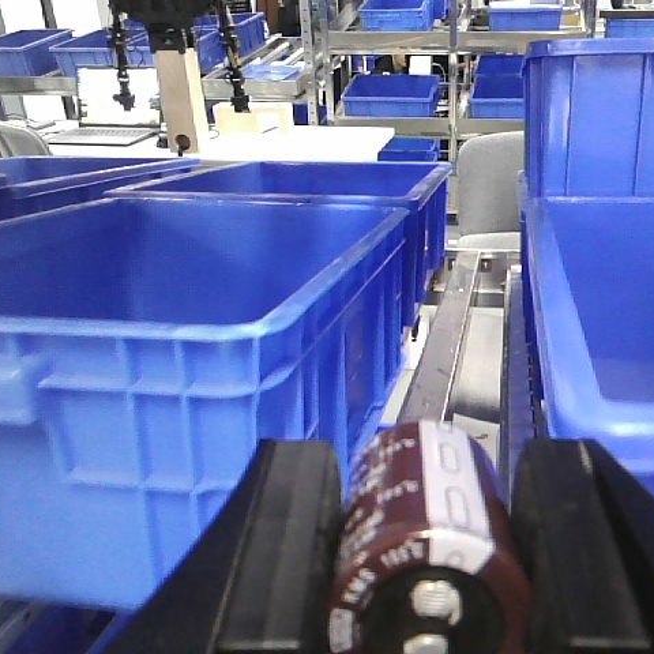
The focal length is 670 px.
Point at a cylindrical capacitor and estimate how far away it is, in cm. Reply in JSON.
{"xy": [431, 579], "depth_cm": 9.2}
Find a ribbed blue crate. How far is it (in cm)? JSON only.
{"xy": [170, 333], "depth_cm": 28.7}
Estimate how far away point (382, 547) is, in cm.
9.2
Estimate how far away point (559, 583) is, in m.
0.080
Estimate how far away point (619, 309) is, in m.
0.636
